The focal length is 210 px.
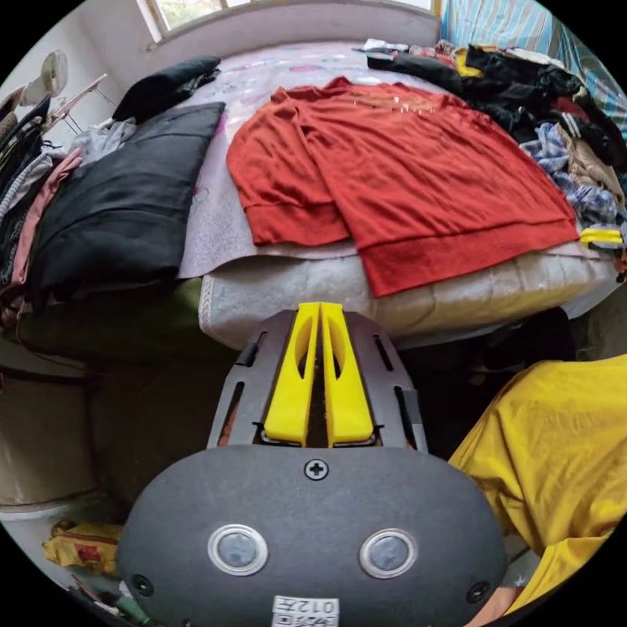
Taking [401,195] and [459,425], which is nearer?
[401,195]

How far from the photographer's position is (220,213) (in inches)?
13.10

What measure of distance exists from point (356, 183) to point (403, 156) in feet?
0.483

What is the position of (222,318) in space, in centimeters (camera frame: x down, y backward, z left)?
(0.7, -28.9, 13.0)

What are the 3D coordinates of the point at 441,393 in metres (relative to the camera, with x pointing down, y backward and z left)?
(0.204, -0.468, -0.327)

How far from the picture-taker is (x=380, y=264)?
0.270m

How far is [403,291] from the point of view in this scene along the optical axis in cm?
27.3

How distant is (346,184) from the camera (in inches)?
12.65

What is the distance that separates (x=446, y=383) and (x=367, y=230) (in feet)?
1.538

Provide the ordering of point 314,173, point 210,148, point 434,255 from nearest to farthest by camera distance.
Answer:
point 434,255 → point 314,173 → point 210,148

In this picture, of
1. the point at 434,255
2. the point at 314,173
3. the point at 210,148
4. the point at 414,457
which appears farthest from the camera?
the point at 210,148

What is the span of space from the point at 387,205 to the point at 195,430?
1.302 metres

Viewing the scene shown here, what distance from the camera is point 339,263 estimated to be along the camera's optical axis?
0.955 ft

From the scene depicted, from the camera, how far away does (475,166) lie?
0.337 metres

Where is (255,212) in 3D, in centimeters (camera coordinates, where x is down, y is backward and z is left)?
(-14.3, -27.6, 8.1)

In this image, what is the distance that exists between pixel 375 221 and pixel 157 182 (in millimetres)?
384

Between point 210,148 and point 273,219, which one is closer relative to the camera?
point 273,219

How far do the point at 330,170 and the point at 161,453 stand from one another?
1.560m

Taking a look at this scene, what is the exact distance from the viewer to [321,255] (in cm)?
29.3

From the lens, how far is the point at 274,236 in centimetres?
27.2

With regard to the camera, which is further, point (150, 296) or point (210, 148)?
point (210, 148)

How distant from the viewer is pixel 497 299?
274 millimetres

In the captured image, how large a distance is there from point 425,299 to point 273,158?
1.179 feet
